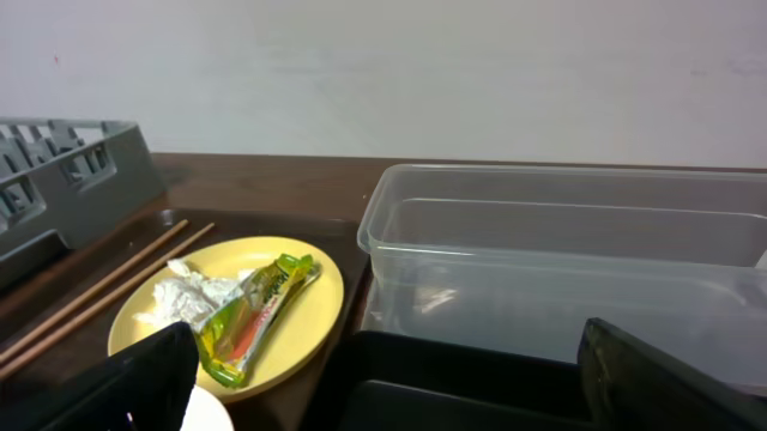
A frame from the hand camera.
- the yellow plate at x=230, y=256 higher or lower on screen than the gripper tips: higher
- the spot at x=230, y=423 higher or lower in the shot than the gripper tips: lower
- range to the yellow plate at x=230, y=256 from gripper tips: 13 in
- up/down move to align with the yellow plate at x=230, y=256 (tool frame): 5 in down
